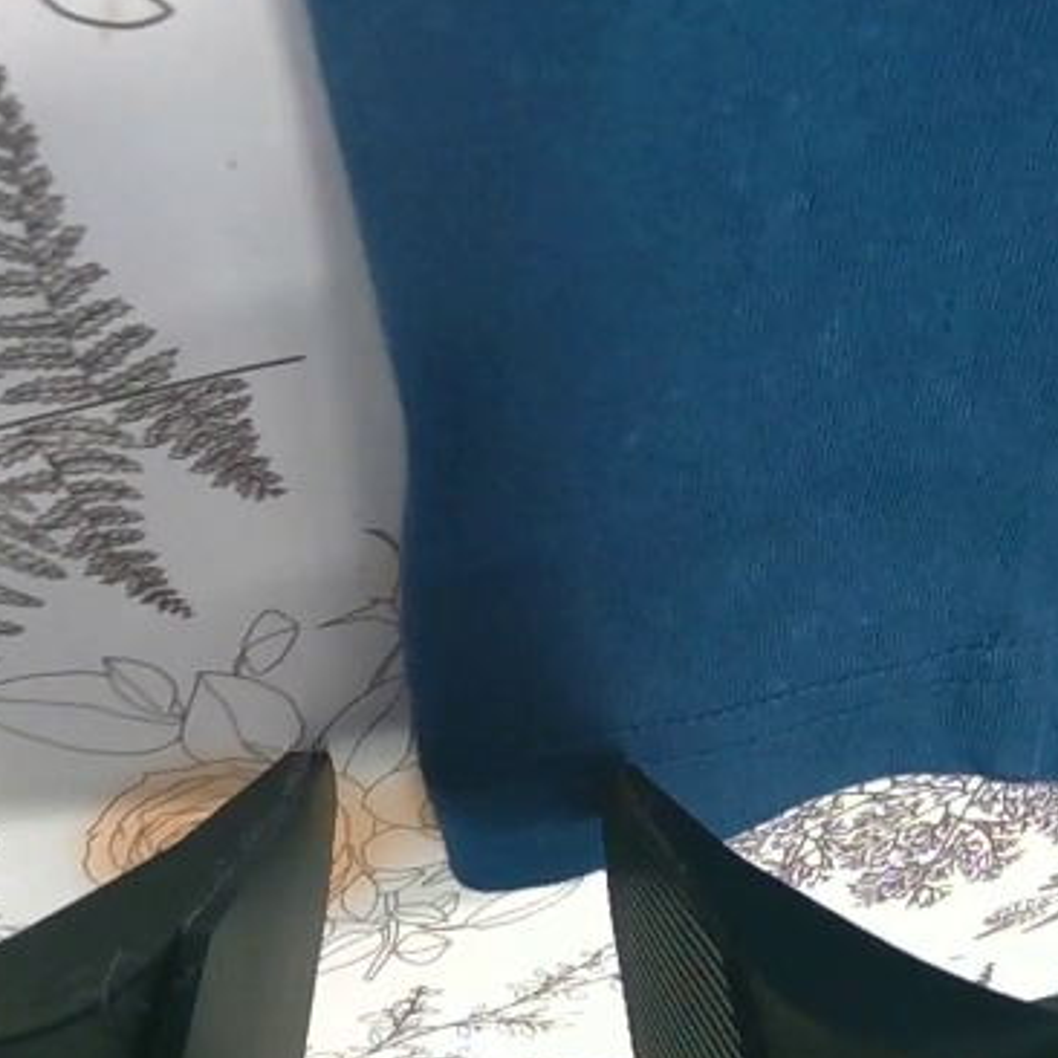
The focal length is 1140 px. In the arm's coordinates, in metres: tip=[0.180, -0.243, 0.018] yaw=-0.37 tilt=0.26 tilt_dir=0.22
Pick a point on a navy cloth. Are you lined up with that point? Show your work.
Navy cloth: pixel (900, 328)
Going straight down, the gripper lands at: (458, 780)
Offset right in the image ≈ 0.045 m
Offset up in the image ≈ 0.061 m
Image right, in the arm's axes = (cos(yaw), sin(yaw)) = (cos(-0.37), sin(-0.37)) = (0.932, -0.362)
Image up, in the arm's axes = (-sin(yaw), cos(yaw)) = (0.362, 0.932)
Move = offset right · image right + offset up · image up = 0.045 · (0.932, -0.362) + 0.061 · (0.362, 0.932) = (0.064, 0.041) m
Target = tip + move = (0.180, -0.243) + (0.064, 0.041) = (0.244, -0.202) m
Distance to move = √(0.064² + 0.041²) = 0.076 m
Lined up (within 0.02 m)? 0.076 ≥ 0.02, so no
